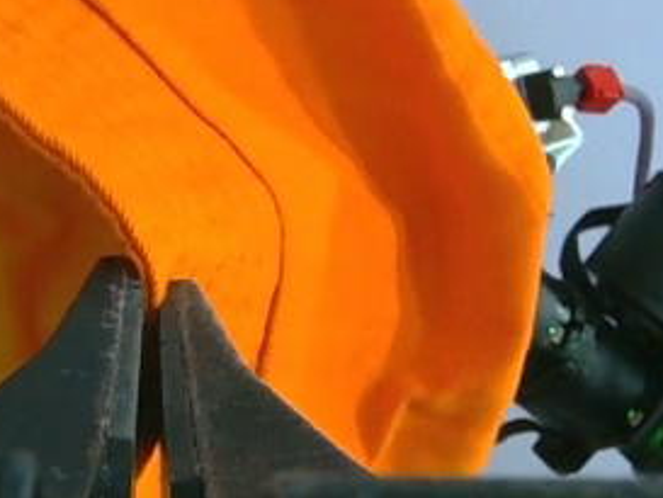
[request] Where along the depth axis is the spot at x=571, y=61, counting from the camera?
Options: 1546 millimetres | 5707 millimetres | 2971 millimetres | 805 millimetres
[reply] 805 millimetres
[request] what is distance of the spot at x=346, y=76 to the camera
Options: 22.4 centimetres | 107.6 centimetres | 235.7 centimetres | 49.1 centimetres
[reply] 22.4 centimetres
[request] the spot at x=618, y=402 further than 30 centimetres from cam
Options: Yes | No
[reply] Yes
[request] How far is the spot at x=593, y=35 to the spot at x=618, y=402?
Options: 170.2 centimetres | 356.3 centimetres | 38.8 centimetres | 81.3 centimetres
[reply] 38.8 centimetres
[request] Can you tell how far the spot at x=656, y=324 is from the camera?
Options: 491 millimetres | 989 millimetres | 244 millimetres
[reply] 491 millimetres
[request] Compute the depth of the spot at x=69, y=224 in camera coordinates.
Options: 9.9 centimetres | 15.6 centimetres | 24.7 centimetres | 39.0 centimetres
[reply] 15.6 centimetres
